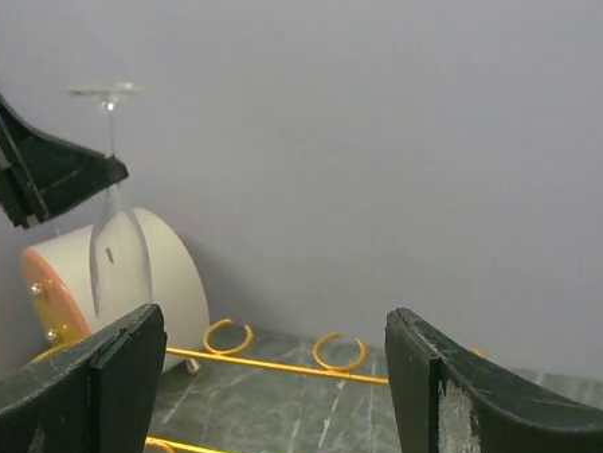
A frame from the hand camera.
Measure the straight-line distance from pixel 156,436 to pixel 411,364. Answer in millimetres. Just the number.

684

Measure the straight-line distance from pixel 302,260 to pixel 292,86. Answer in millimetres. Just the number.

259

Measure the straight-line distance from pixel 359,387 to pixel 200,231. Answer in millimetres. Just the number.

342

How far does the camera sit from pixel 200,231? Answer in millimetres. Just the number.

840

